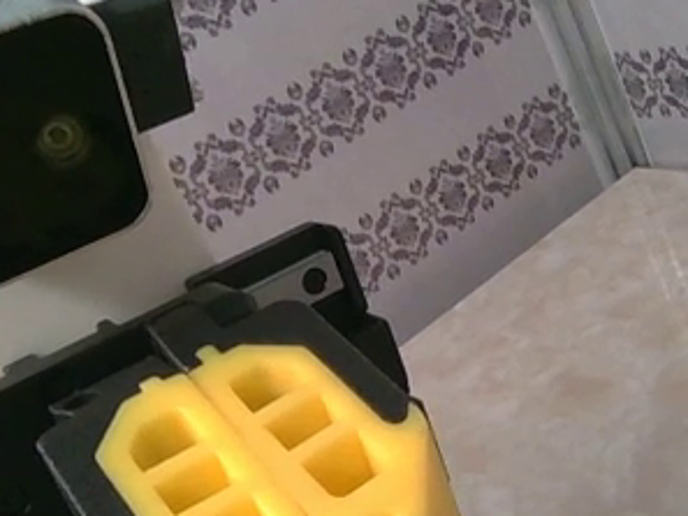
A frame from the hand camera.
depth check: the spot at column 286, row 285 vs the spot at column 242, row 15, which is farther
Answer:
spot at column 242, row 15
Which is nearer in depth, the spot at column 33, row 239 or the spot at column 584, row 135?
Answer:
spot at column 33, row 239
What distance is the spot at column 93, row 139 from the camera at in inches? A rough figure will do.
Answer:
6
